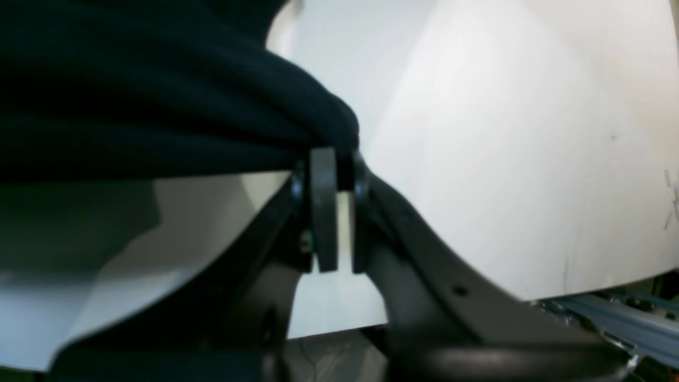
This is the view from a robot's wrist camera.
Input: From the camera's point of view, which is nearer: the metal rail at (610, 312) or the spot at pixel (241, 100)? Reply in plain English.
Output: Checking the metal rail at (610, 312) against the spot at pixel (241, 100), the one with less depth is the spot at pixel (241, 100).
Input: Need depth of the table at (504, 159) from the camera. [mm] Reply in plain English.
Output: Seen from the camera, the table at (504, 159) lies at a depth of 335mm.
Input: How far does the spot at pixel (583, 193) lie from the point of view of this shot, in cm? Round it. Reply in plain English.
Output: The z-distance from the camera to the spot at pixel (583, 193) is 43cm.
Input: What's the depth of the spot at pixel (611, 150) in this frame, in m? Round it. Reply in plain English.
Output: The depth of the spot at pixel (611, 150) is 0.46m.
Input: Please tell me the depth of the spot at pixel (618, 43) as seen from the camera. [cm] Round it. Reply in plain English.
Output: Looking through the camera, the spot at pixel (618, 43) is about 45cm away.
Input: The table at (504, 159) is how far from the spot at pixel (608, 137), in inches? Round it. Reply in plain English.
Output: The segment joining the spot at pixel (608, 137) and the table at (504, 159) has a length of 10in.
